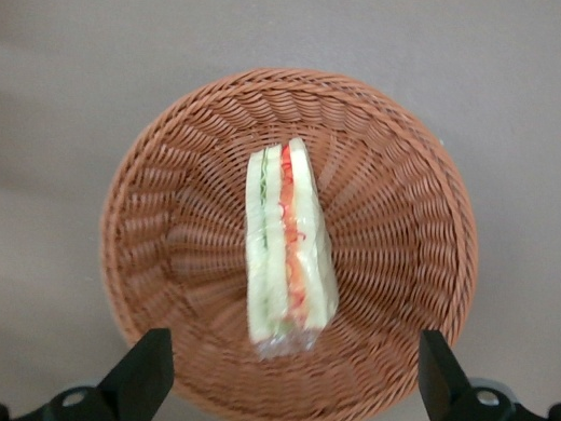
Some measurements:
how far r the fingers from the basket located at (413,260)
The distance separating the basket located at (413,260) from the fingertips is 8.5 in.
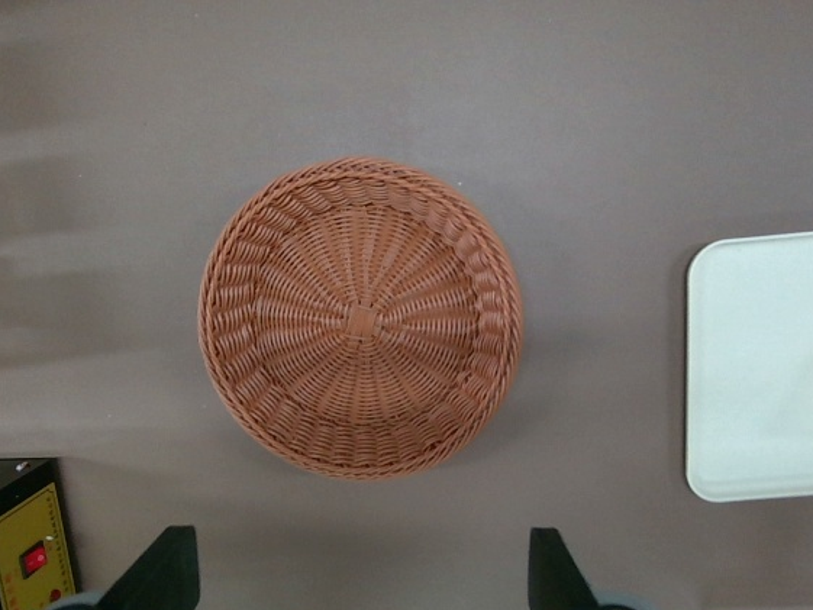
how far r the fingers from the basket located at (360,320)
The distance separating the basket located at (360,320) from the fingertips is 15.4 in.
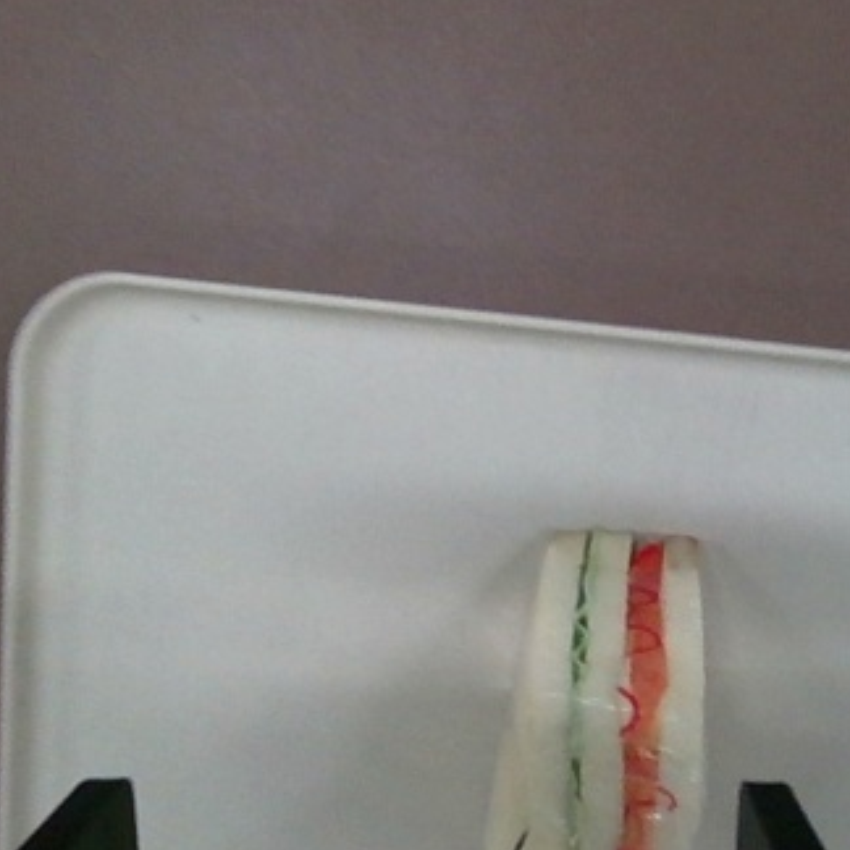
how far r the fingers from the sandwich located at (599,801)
The distance separating the sandwich located at (599,801) from the fingertips is 4.4 in.
